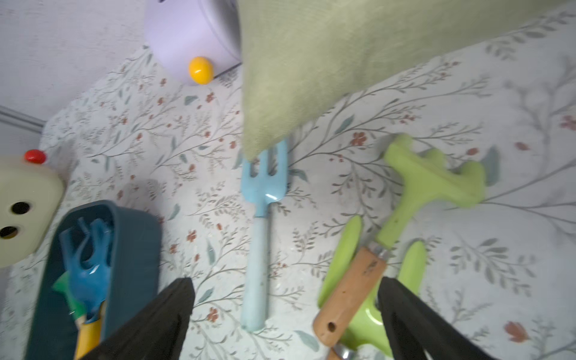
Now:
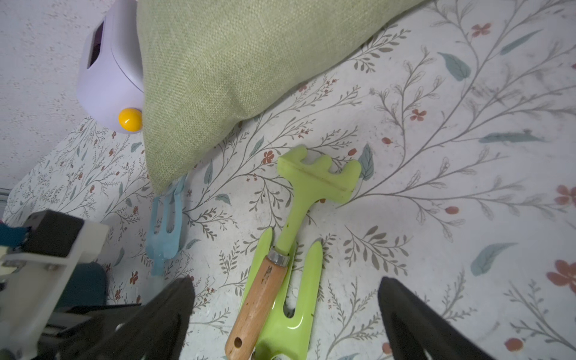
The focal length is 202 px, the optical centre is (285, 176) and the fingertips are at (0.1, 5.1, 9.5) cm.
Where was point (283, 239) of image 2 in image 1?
[387, 233]
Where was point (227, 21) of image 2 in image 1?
out of view
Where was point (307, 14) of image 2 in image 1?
out of view
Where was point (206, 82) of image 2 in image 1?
[349, 43]
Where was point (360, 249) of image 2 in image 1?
[471, 259]
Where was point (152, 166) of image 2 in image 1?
[252, 129]
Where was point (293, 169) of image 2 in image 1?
[410, 160]
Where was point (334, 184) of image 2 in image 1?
[460, 186]
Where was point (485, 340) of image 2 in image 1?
out of view
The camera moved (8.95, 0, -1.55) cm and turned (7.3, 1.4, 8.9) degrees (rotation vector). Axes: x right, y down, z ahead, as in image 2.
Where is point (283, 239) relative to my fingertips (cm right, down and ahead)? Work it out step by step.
Match in image 1: (387, 233)
Lens distortion: small
With the camera's turn undone = (387, 233) rotated by (-7.3, -1.4, -8.9) degrees = (395, 244)
Shift in x = 395 - 283 = 112 px
Pixels from centre = 395 - 285 = 110 px
Depth = (focal length * move right - pixels from centre * move ahead) / shift = (202 * 8.95 - 110 * (-1.55)) / 112 = (1807.9 - (-170.5)) / 112 = 1978.4 / 112 = 17.7 cm
Right of the camera ≈ -0.2 cm
Down from the camera ≈ 5.2 cm
From the fingertips = (right, down, depth) - fingertips = (-0.2, 5.2, 17.7) - (0.1, 5.1, 9.5) = (-0.3, 0.1, 8.2) cm
Between the fingers? no
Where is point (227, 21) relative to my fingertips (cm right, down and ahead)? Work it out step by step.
Match in image 1: out of view, so can't triangulate
Depth by eye ≈ 14.2 cm
Right of the camera ≈ -4.1 cm
Down from the camera ≈ -10.2 cm
From the fingertips = (right, down, depth) - fingertips = (-4.1, -10.2, 14.2) - (0.1, 5.1, 9.5) = (-4.2, -15.3, 4.7) cm
Between the fingers? no
